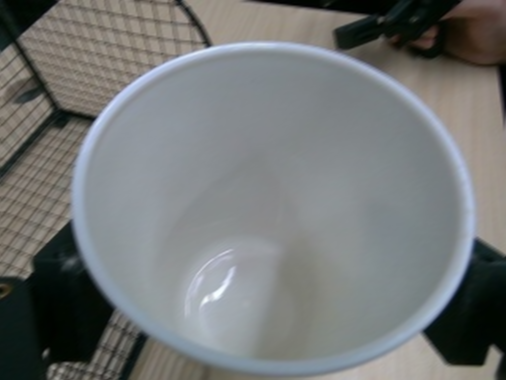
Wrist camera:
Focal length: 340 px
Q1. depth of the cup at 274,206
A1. Approx. 0.113m

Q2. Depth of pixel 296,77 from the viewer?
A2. Approx. 0.075m

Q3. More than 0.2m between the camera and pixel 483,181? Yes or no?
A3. Yes

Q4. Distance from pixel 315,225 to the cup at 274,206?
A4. Approx. 0.016m

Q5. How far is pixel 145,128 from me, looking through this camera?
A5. Approx. 0.070m

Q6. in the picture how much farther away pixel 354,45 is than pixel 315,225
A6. Approx. 0.240m

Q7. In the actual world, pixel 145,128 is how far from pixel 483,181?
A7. Approx. 0.332m

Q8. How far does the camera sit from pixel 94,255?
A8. Approx. 0.048m

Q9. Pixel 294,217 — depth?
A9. Approx. 0.111m

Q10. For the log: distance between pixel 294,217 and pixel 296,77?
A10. Approx. 0.049m

